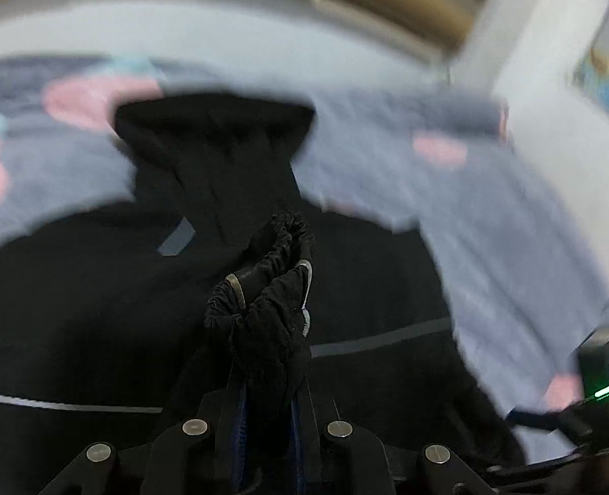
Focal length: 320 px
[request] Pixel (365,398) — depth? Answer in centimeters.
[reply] Close to 21.2 cm.
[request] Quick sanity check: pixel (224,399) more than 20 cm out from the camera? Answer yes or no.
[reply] No.
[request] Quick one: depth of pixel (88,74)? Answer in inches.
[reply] The depth is 16.7 in.
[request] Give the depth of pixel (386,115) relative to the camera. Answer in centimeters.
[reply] About 71.1 cm from the camera.
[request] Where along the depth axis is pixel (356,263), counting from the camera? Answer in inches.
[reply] Pixel (356,263) sits about 11.8 in away.
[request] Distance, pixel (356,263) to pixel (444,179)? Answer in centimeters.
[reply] My estimate is 43.0 cm.
